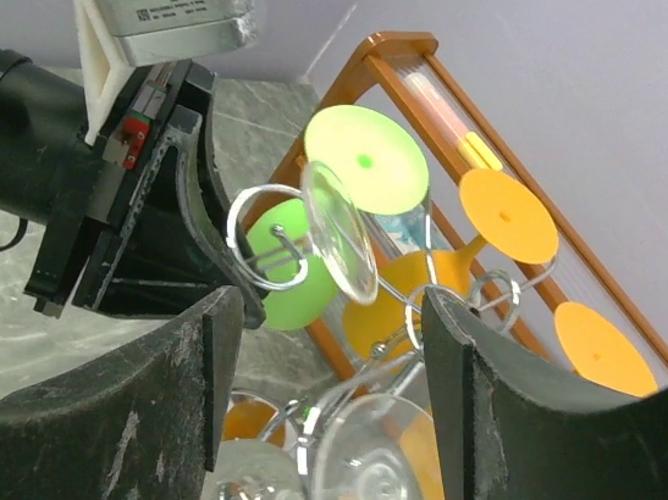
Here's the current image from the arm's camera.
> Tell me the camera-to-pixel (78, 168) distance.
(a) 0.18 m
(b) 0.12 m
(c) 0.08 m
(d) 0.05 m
(a)
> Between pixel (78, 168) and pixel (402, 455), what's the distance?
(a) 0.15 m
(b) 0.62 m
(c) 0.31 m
(a)
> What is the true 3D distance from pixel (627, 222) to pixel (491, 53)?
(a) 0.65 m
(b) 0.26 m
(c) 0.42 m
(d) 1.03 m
(b)
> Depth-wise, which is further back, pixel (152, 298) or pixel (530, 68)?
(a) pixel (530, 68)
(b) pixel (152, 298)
(a)
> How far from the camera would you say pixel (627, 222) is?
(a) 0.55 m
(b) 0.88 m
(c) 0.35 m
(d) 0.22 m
(a)
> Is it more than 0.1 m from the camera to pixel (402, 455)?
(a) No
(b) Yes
(b)
